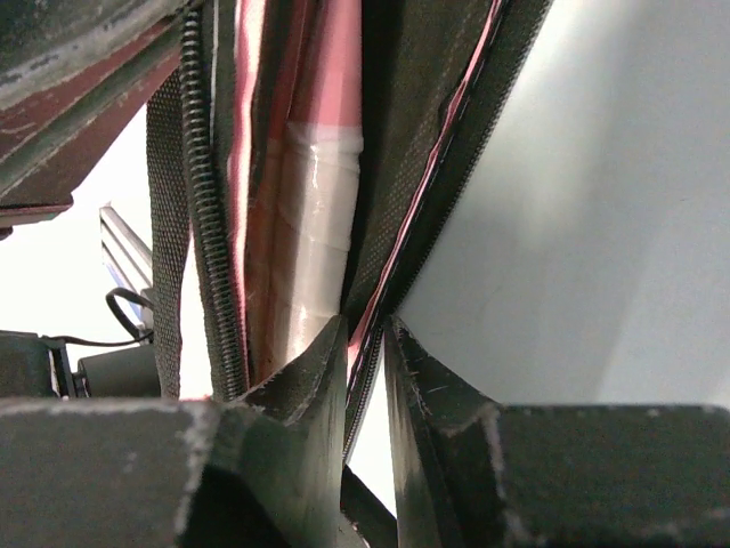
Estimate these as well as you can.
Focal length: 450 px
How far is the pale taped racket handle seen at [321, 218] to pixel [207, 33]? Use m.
0.055 metres
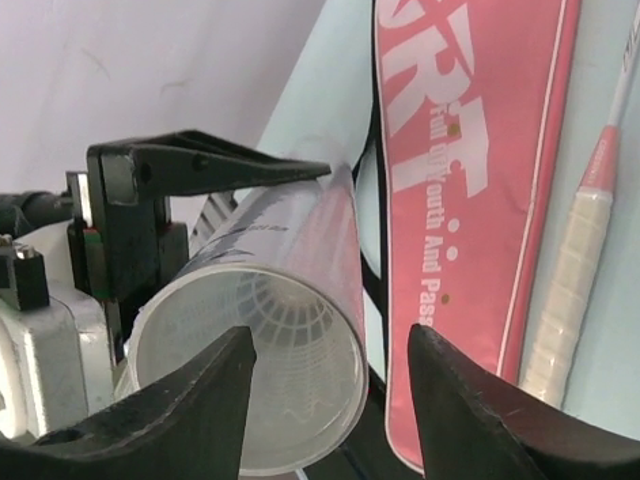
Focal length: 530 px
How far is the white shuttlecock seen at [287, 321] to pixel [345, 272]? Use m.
0.033 metres
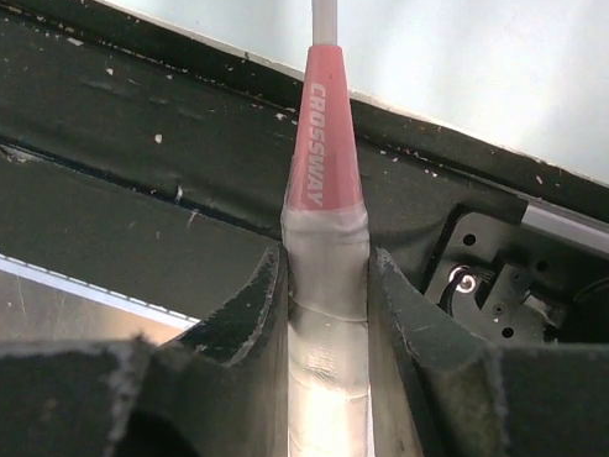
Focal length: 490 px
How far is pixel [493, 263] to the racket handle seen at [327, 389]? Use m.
0.138 metres
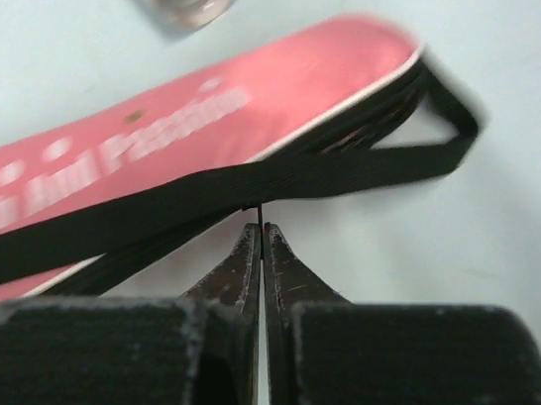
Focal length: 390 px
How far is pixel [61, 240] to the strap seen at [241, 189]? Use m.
0.074 metres
